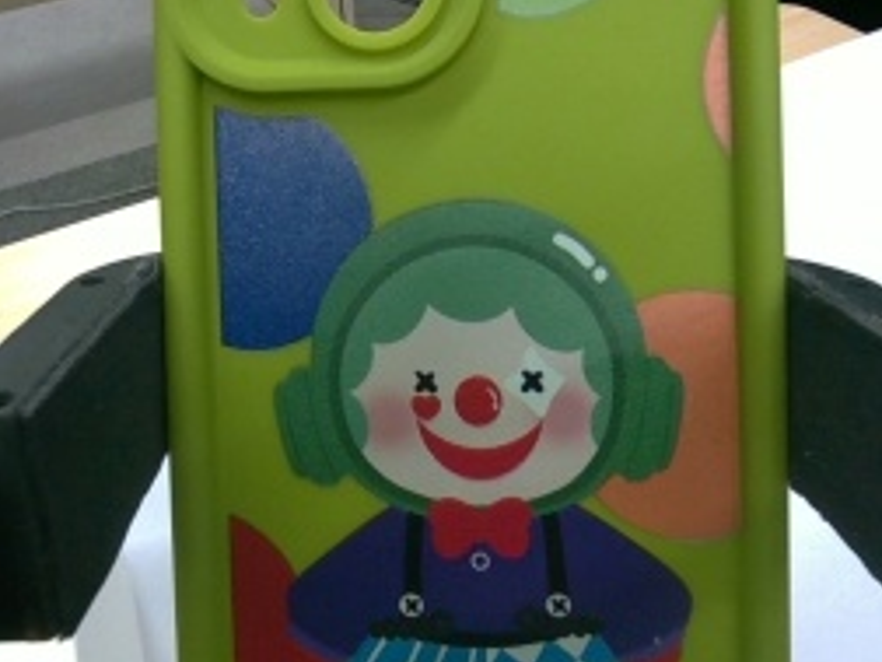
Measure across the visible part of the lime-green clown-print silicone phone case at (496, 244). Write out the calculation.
Real span ~ 6.8 cm
Edges: (166, 249), (778, 240)
Apparent span = sqrt((778 - 166)**2 + (249 - 240)**2) = 612 px
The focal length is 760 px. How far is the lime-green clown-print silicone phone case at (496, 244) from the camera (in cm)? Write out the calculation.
Depth = focal length * real span / apparent span = 760 * 6.8 / 612 = 8.4 cm
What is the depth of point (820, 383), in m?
0.078
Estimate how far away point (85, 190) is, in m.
1.519
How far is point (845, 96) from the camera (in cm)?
48.9
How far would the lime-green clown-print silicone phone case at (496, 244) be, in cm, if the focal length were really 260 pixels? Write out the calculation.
Depth = focal length * real span / apparent span = 260 * 6.8 / 612 = 2.9 cm
